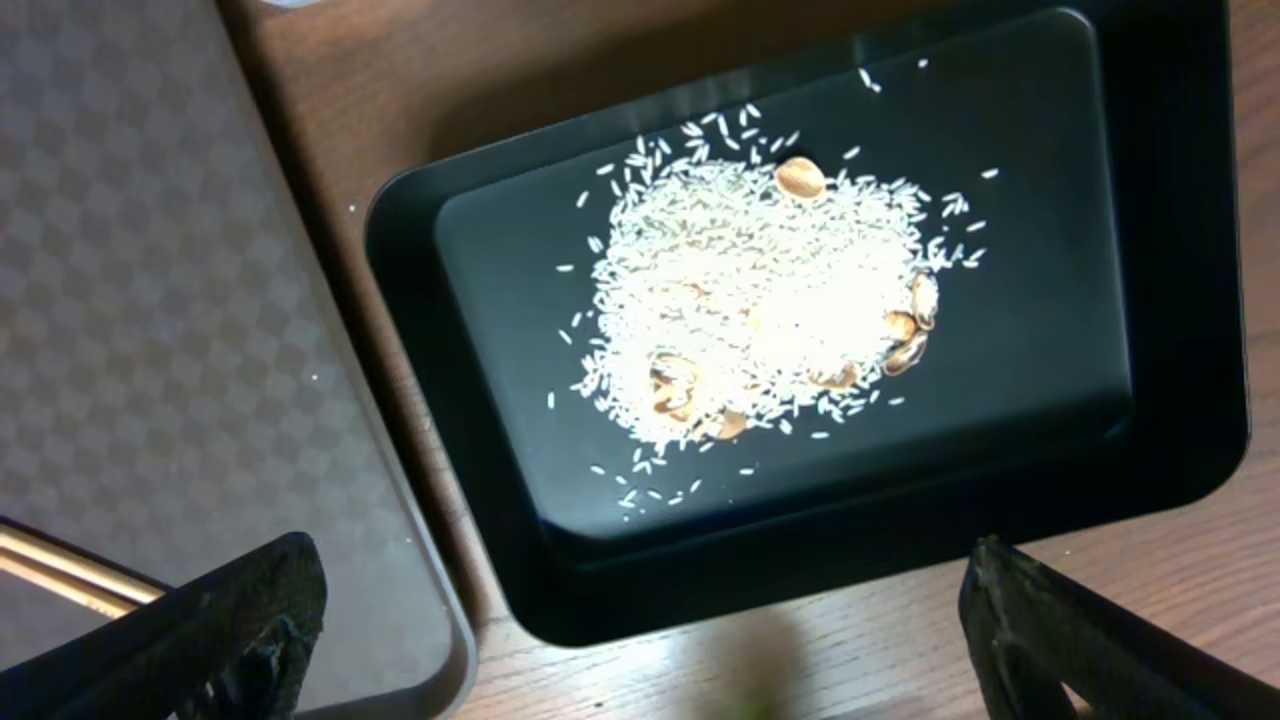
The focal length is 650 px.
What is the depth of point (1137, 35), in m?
0.211
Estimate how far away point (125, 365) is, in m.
0.264
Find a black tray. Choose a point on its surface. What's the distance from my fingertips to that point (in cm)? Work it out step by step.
Where the fingertips would meet: pixel (632, 595), depth ≈ 9.5 cm
Black tray: pixel (1069, 427), depth ≈ 26.1 cm
Ahead = object depth - fingertip depth = 26.1 - 9.5 = 16.6 cm
Right of the fingertips ≈ 17.6 cm
Down from the fingertips ≈ -0.7 cm
Distance = √(ahead² + right² + down²) = √(16.6² + 17.6² + (-0.7)²) = 24.2 cm
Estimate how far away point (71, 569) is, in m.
0.290
